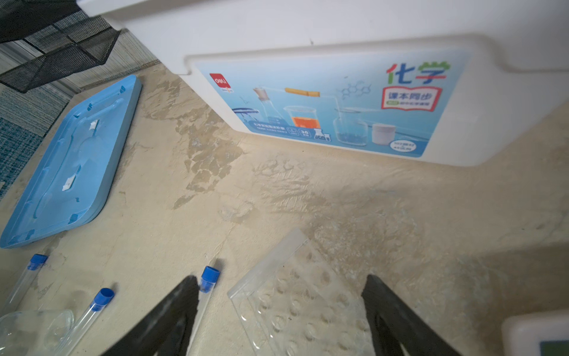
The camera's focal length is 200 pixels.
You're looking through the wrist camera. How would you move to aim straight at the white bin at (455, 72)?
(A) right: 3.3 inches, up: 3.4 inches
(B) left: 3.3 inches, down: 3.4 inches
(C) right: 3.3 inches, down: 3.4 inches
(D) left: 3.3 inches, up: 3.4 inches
A

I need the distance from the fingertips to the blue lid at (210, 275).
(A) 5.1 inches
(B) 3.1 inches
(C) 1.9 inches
A

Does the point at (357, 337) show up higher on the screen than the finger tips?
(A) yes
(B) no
B

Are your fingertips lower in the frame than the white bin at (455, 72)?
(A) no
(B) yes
B

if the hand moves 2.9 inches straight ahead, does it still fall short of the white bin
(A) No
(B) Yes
A

